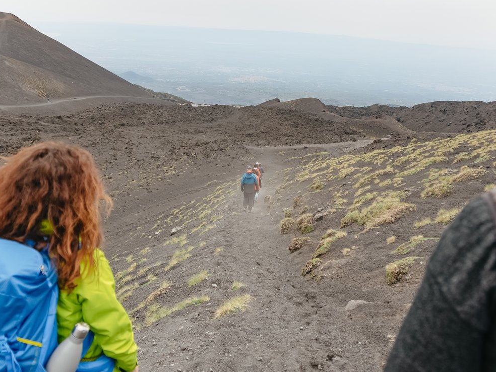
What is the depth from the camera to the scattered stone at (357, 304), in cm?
658.2
